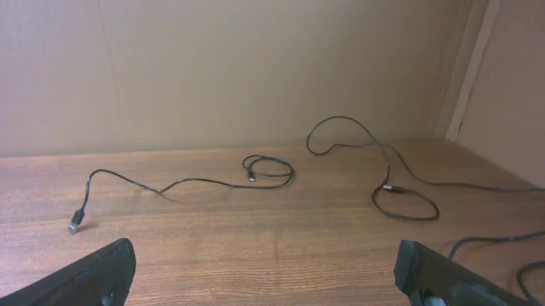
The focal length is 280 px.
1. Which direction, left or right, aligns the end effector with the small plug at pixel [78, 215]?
Left
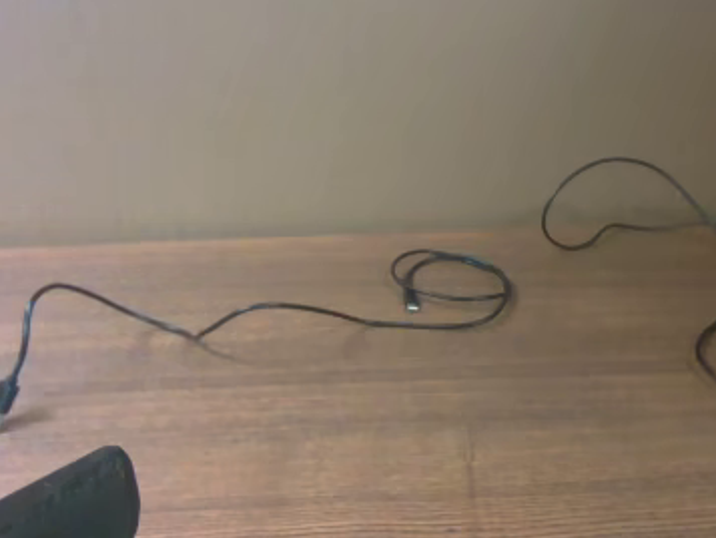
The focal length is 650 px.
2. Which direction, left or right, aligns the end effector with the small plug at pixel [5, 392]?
Left
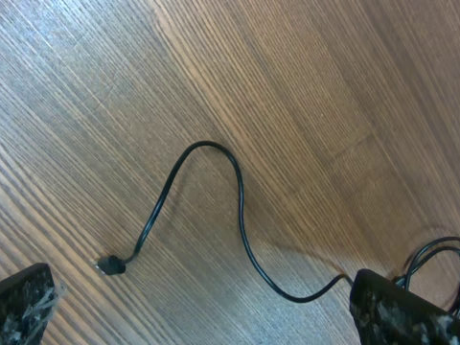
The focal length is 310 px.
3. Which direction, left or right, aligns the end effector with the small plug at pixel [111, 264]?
Left
